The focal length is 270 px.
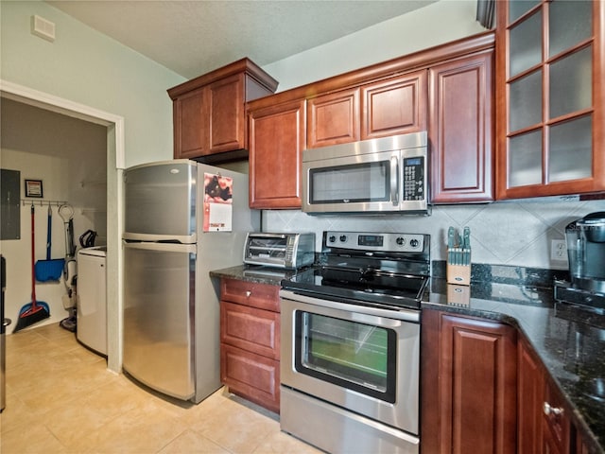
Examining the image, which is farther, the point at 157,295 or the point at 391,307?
the point at 157,295

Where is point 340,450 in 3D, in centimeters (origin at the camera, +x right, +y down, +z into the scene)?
(20, 118, 140)

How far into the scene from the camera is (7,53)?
1.58 m

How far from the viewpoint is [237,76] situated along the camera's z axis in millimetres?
2066

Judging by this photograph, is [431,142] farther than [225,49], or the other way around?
[225,49]

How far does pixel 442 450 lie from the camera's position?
46.3 inches

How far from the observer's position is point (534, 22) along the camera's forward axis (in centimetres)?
117

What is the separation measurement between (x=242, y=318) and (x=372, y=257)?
96 cm

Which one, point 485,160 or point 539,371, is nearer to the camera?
point 539,371

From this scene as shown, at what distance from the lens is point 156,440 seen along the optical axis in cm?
153

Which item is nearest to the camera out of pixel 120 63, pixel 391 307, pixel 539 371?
pixel 539 371

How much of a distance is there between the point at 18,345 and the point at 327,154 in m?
3.53

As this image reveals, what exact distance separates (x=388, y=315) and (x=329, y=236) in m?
0.82

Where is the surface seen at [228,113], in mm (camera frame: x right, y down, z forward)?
(-595, -905, 2125)

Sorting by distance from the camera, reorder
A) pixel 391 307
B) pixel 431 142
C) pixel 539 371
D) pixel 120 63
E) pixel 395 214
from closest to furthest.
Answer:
pixel 539 371
pixel 391 307
pixel 431 142
pixel 395 214
pixel 120 63

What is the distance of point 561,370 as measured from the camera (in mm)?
656

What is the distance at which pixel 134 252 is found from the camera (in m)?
1.99

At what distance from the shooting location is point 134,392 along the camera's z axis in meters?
1.97

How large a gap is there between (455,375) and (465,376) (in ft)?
0.13

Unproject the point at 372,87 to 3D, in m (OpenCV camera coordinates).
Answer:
(0.43, -0.86, 1.63)

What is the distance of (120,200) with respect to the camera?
2.17 m

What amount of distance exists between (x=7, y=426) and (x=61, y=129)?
10.5 feet

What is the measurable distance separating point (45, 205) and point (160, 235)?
261 cm
